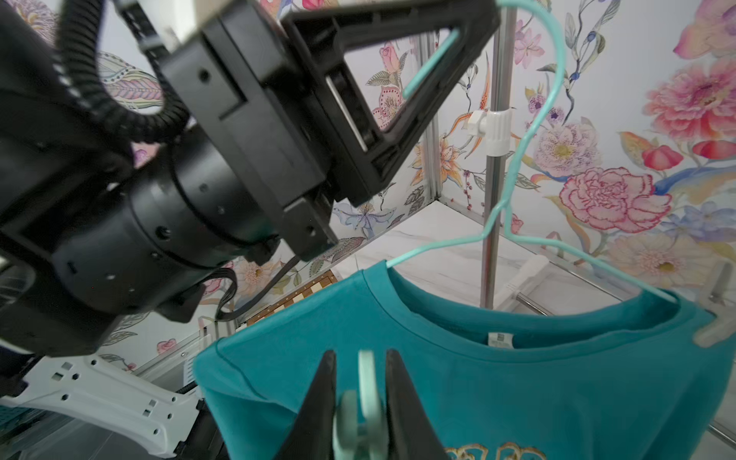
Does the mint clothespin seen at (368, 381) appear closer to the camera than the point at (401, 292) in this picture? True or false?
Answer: true
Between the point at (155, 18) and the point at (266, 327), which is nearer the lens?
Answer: The point at (155, 18) is closer to the camera.
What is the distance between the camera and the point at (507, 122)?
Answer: It's 29.8 cm away.
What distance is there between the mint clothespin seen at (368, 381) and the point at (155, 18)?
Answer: ~13.2 cm
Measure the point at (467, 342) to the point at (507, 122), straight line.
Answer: Estimated: 23.9 cm.
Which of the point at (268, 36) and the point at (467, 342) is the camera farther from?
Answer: the point at (467, 342)
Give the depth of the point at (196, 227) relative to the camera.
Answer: The depth is 9.7 cm.
